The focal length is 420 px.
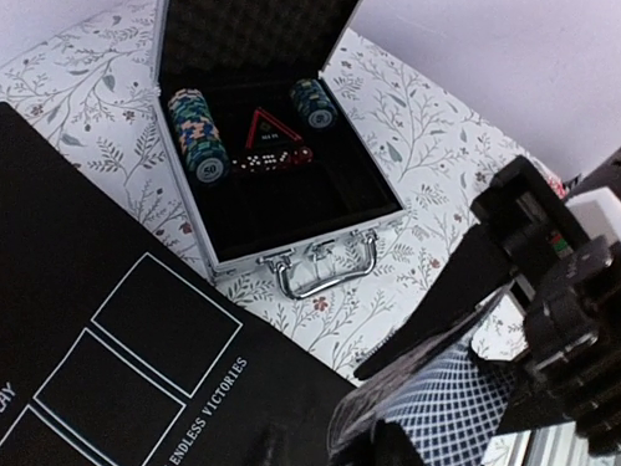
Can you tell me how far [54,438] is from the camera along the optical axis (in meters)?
0.24

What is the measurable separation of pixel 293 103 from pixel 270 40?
0.262 feet

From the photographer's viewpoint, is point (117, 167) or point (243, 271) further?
point (117, 167)

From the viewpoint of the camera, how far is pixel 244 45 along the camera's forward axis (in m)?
0.41

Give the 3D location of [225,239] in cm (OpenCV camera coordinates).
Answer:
(-7.3, 0.5, 36.1)

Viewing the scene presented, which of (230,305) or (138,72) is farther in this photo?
(138,72)

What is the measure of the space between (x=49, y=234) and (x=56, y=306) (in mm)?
64

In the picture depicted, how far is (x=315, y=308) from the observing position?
37.0 cm

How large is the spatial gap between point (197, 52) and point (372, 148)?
234 mm

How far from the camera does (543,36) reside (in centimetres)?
54.4

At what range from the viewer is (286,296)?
0.36 meters

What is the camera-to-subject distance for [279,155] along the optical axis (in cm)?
42.2

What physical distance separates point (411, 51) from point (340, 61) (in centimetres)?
18.3

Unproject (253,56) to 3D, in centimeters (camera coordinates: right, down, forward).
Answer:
(-6.3, -19.1, 42.9)

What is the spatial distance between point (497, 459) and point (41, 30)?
0.70 meters

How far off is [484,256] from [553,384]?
82mm

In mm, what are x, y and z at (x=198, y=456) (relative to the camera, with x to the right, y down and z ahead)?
(-83, 163, 274)

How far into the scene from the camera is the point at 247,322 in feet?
1.07

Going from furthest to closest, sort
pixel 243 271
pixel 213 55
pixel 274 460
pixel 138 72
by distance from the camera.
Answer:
pixel 138 72
pixel 213 55
pixel 243 271
pixel 274 460

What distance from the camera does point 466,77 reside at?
66.4 cm

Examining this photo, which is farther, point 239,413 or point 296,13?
point 296,13

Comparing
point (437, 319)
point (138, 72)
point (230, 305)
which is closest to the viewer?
point (437, 319)

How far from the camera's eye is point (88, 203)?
0.33m
